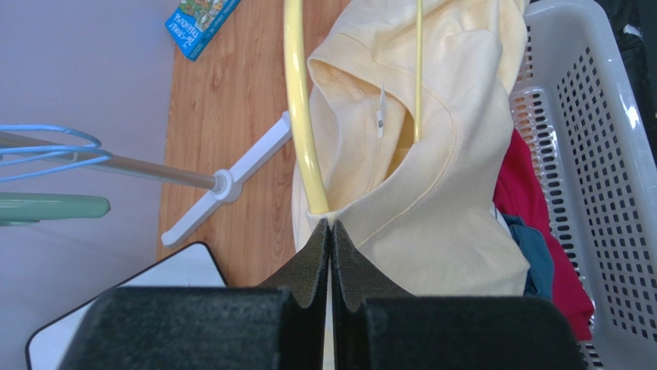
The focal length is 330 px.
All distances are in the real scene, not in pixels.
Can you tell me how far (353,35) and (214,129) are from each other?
0.471 m

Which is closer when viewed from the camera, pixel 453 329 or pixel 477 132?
pixel 453 329

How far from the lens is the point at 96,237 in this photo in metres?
0.608

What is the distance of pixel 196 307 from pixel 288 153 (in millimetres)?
532

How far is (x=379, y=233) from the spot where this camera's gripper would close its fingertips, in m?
0.048

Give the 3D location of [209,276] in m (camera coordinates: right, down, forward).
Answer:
(-0.210, 0.149, 0.558)

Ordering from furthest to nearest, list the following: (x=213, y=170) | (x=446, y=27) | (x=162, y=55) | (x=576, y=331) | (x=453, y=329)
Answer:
(x=162, y=55) > (x=213, y=170) > (x=576, y=331) > (x=446, y=27) > (x=453, y=329)

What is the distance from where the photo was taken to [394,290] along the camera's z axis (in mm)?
79

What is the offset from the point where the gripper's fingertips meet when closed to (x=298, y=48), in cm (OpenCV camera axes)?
(-1.5, -8.2, 0.2)

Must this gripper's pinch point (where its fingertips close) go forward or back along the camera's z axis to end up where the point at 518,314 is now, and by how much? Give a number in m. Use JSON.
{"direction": "back", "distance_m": 0.117}

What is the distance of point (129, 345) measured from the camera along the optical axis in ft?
0.100

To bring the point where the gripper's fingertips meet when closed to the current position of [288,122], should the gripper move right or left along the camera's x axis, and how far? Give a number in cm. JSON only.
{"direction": "left", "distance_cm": 7.3}

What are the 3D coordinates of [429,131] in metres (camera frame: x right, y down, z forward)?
(0.064, -0.038, 0.224)

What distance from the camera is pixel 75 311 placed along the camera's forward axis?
53.0 centimetres

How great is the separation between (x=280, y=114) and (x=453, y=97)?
394mm

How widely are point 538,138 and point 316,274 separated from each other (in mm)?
375

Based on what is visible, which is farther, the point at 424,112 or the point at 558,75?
the point at 558,75

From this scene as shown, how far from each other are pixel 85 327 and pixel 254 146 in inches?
21.87

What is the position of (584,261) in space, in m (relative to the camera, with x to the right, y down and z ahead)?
(0.253, 0.074, 0.332)

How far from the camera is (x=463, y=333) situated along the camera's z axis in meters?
0.031

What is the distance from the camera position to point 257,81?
0.621 m

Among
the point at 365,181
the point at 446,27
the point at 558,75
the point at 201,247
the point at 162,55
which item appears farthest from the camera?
the point at 162,55

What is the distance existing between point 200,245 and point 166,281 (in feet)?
0.260

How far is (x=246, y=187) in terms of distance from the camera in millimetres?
593

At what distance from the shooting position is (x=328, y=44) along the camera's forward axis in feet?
0.880

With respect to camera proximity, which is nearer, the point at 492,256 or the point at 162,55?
the point at 492,256

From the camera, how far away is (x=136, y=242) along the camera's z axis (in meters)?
0.668
